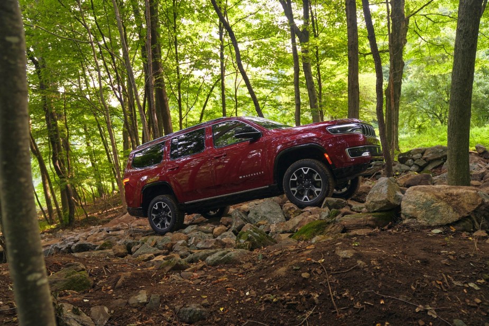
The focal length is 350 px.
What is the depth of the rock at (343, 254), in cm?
355.5
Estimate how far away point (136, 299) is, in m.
3.512
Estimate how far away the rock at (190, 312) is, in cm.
312.5
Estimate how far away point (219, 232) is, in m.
6.789
